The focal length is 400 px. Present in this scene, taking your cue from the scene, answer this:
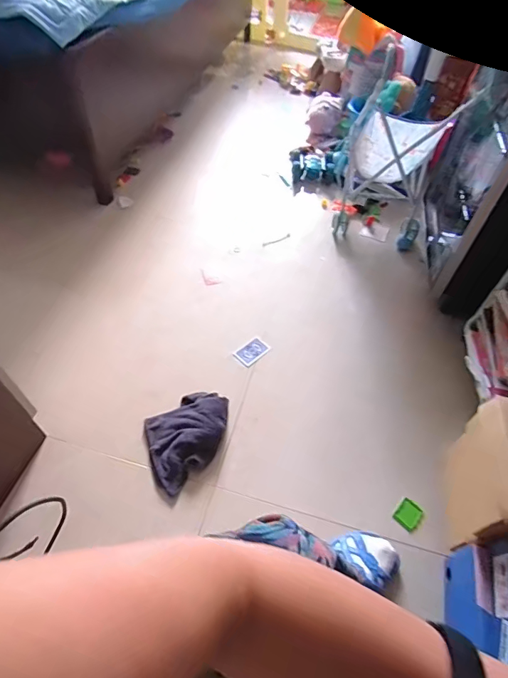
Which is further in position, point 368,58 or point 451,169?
point 368,58

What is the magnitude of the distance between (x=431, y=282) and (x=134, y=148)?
4.131 feet

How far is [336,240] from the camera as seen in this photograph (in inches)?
54.09

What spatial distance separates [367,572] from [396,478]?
213 mm

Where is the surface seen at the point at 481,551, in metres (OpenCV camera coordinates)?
(0.365, 0.341, 0.650)

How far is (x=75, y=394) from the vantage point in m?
1.055

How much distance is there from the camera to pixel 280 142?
176.9 cm

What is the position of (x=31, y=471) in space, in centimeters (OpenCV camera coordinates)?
(-46.4, 27.7, 84.5)

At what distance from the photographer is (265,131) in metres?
1.813

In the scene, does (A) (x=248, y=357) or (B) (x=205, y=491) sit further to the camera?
(A) (x=248, y=357)

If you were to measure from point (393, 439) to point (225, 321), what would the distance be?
1.730 ft

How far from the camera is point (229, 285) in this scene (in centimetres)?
120.4

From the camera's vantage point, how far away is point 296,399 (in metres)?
0.956

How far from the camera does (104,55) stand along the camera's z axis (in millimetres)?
1610

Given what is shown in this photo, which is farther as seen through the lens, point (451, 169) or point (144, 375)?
point (451, 169)

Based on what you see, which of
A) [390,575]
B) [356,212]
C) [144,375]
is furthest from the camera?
[356,212]

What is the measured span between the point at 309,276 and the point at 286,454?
595mm

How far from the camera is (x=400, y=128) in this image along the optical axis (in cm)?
111.6

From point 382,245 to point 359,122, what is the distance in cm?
39.8

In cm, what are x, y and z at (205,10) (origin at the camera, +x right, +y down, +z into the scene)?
(-27.3, -183.6, 226.3)

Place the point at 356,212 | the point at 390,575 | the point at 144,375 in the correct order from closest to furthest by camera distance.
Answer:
1. the point at 390,575
2. the point at 144,375
3. the point at 356,212

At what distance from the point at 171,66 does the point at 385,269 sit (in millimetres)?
1330

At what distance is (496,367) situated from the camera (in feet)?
2.929
